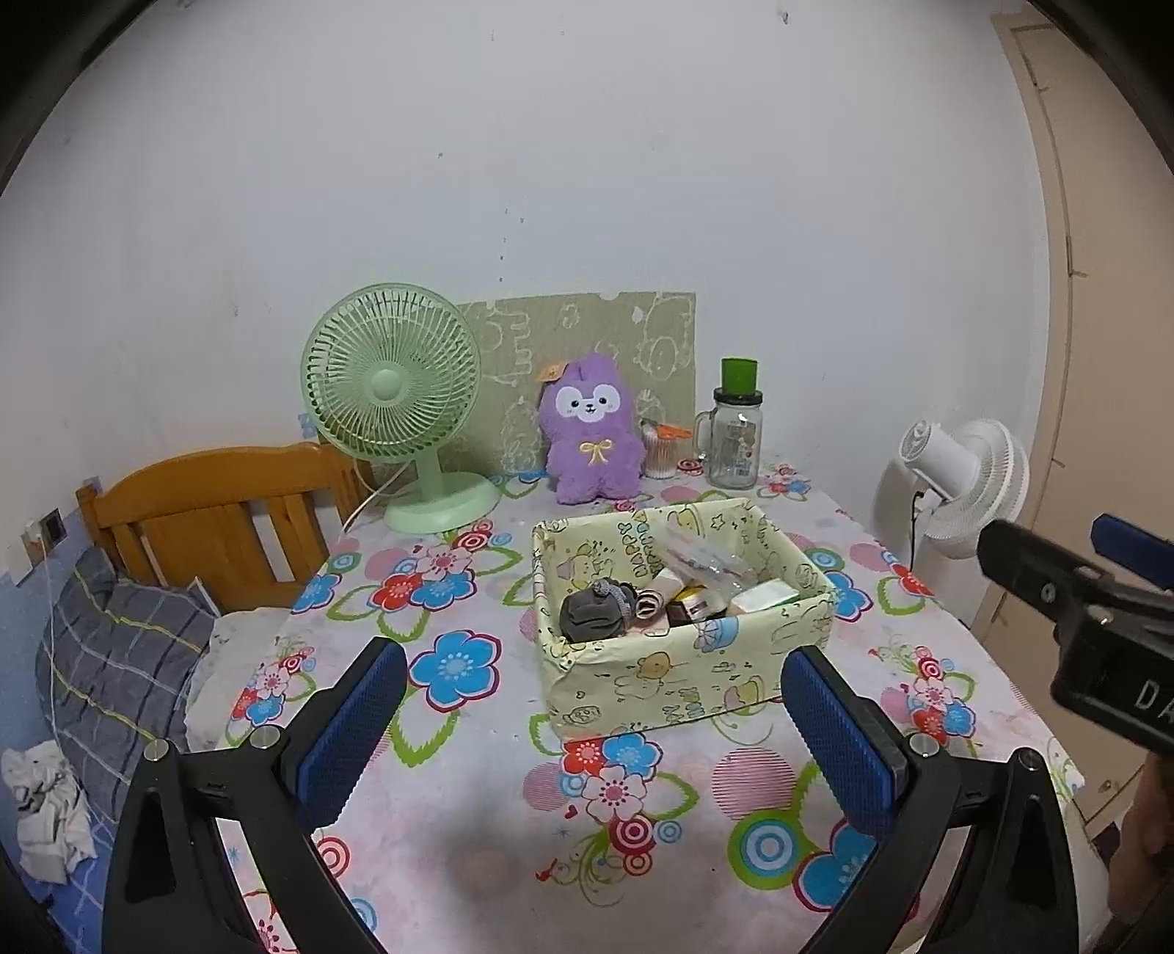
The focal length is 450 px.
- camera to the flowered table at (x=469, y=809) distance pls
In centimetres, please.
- Around 23.8 centimetres.
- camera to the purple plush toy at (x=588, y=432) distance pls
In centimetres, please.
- Around 60.5 centimetres.
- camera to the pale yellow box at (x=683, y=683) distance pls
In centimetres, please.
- Around 26.3 centimetres.
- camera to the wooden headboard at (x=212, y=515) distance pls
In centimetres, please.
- Around 66.7 centimetres.
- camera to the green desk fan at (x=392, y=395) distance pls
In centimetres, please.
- Around 44.6 centimetres.
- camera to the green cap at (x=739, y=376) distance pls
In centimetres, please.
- Around 57.4 centimetres.
